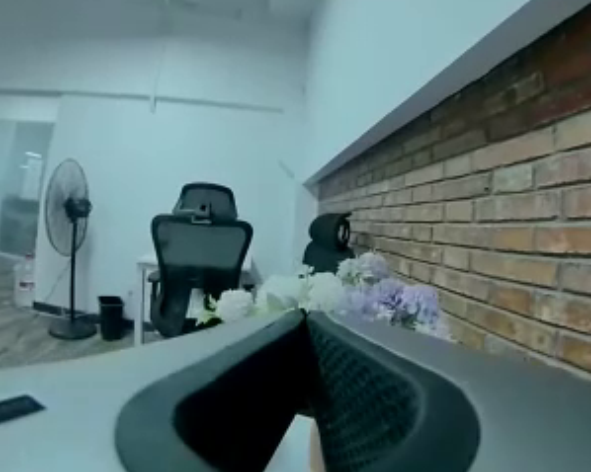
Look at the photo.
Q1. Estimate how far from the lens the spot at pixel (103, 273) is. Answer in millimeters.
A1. 2470 mm

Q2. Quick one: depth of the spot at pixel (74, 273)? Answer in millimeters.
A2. 2265 mm

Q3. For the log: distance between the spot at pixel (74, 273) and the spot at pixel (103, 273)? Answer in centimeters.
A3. 26.2 cm

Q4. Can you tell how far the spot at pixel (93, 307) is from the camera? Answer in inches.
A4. 96.9 in

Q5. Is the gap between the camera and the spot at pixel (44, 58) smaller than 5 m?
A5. Yes

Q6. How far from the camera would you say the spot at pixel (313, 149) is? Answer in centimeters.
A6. 200.5 cm

